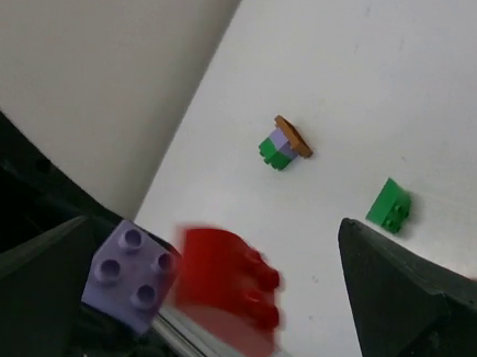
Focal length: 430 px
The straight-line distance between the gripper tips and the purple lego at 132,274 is thirty-seven millimetres.
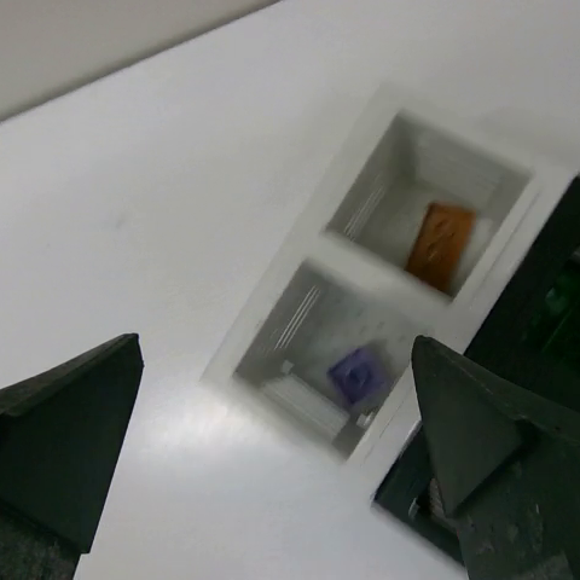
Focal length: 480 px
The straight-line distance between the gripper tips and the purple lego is one hundred eighty-six millimetres.
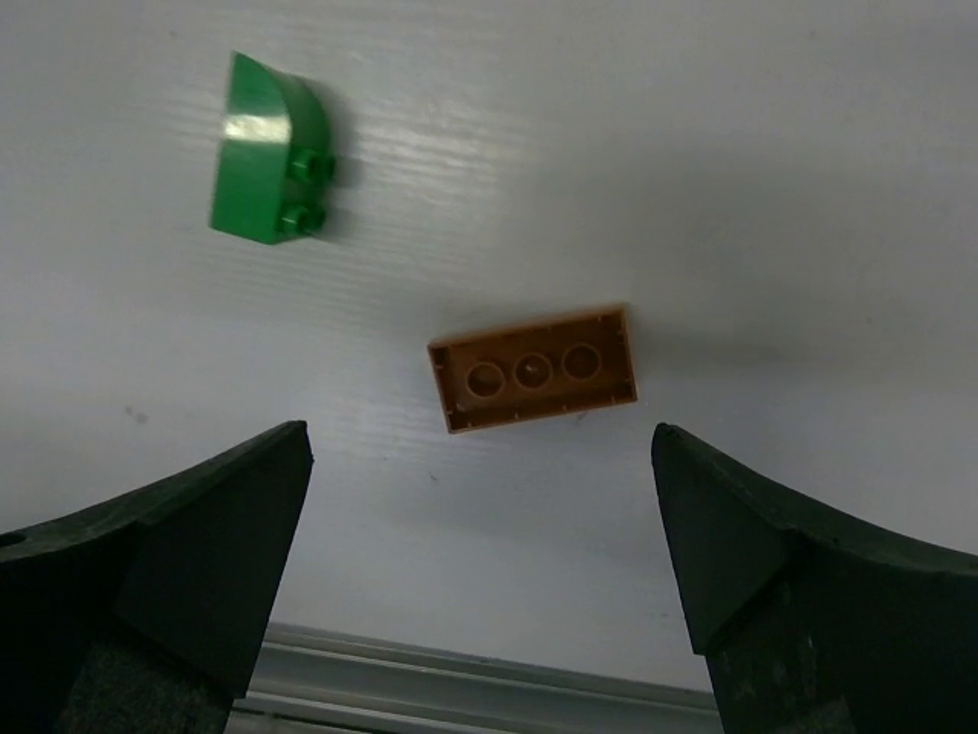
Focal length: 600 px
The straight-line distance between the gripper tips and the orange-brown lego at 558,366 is fifty-eight millimetres.
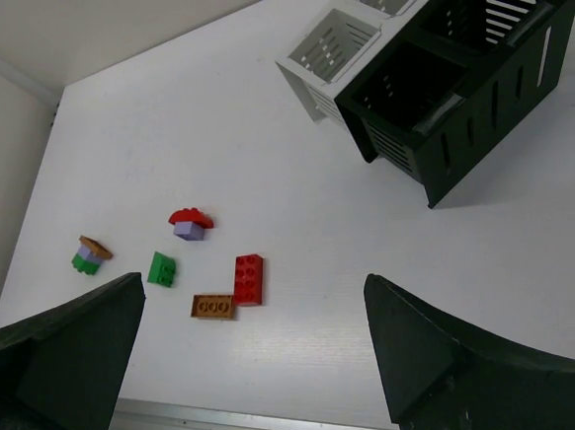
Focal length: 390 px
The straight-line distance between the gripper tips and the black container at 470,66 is three hundred three millimetres.
